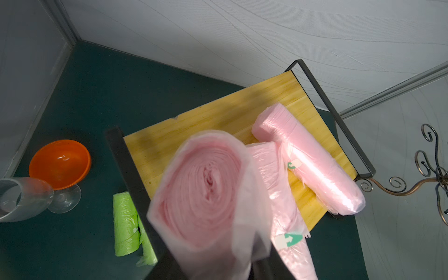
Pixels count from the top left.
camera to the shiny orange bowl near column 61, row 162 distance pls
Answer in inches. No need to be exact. 16
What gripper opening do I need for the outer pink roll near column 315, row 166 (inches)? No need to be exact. 2
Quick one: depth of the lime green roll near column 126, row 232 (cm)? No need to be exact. 37
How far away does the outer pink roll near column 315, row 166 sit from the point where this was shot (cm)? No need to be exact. 18
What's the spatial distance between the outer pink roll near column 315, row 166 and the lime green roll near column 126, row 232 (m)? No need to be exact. 0.43
